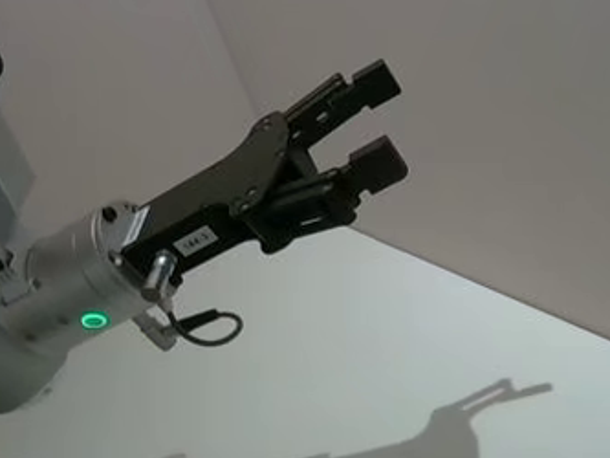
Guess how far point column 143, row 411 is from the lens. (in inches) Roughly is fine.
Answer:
27in
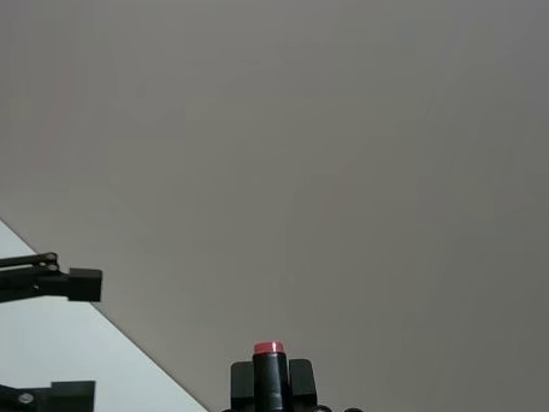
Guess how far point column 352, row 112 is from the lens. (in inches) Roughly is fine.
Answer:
14in
